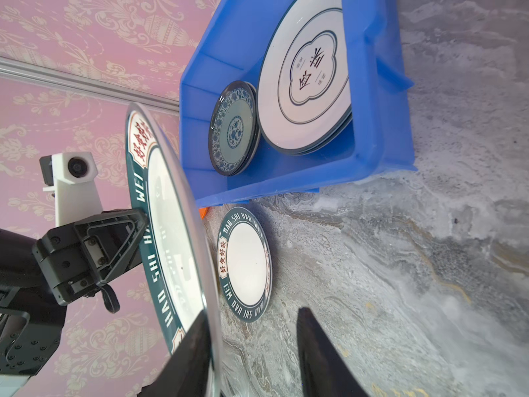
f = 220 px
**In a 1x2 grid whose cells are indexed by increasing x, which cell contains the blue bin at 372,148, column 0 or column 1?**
column 1

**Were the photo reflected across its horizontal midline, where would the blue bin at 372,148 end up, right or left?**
right

